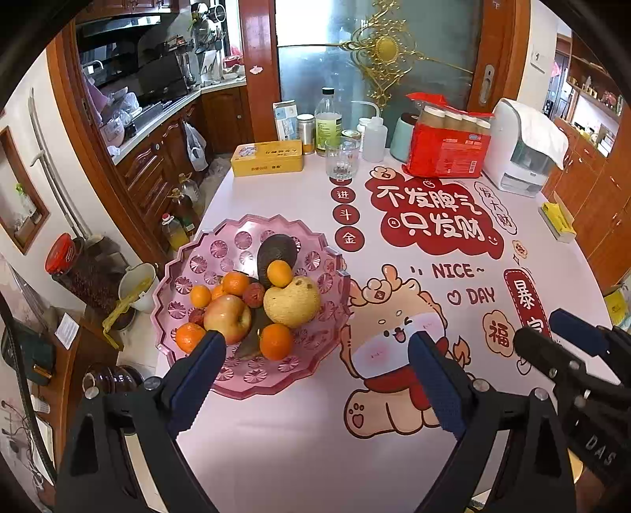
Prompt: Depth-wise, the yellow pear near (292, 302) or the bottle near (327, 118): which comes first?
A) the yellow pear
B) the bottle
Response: A

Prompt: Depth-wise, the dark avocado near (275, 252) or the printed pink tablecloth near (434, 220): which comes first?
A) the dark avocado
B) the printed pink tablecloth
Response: A

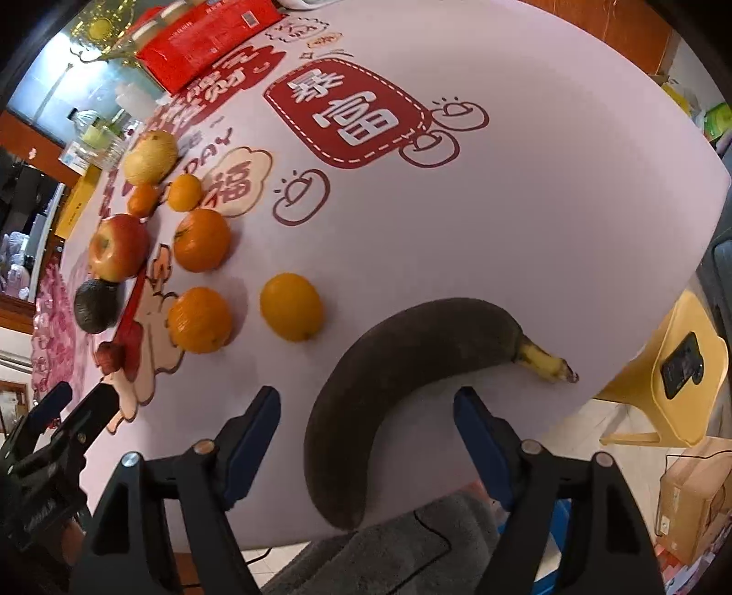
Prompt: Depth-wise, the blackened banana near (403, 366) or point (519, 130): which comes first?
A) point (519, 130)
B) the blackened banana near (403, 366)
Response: B

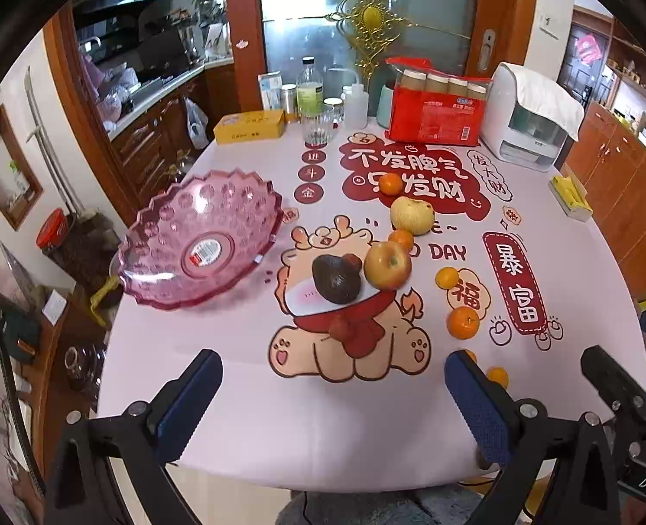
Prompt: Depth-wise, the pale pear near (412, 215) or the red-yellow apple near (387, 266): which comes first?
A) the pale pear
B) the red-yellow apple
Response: B

